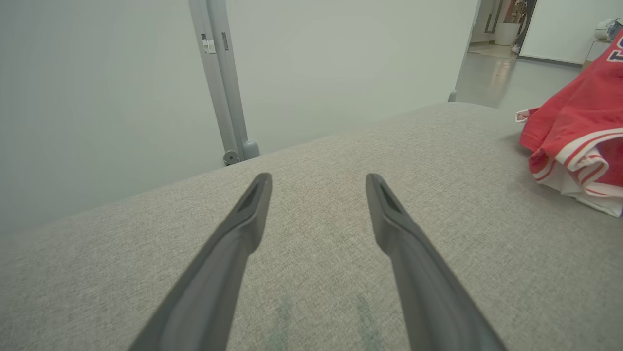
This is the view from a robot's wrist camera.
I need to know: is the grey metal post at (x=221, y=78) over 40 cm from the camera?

yep

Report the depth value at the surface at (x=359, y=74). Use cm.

73.1 cm

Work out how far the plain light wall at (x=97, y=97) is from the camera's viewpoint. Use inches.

16.2 in

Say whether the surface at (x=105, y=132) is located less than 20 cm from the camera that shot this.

nope

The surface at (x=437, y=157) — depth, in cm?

29.7 cm

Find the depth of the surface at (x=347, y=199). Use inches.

9.0 in

